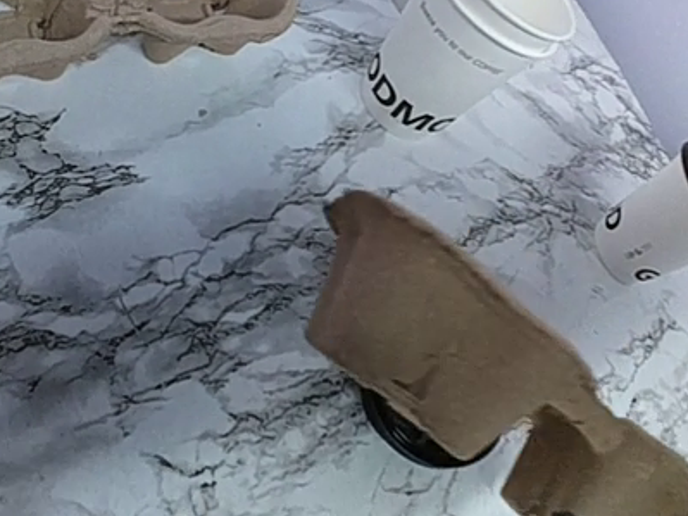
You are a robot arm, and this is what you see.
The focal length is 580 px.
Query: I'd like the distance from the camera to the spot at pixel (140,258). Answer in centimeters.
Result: Approx. 26.1 cm.
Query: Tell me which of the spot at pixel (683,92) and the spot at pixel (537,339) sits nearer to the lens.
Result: The spot at pixel (537,339).
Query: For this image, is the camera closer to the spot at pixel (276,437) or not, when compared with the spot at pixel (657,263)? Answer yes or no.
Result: Yes.
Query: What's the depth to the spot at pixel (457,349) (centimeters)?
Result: Approx. 16.2 cm.
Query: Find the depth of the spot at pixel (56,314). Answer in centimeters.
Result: Approx. 23.2 cm.
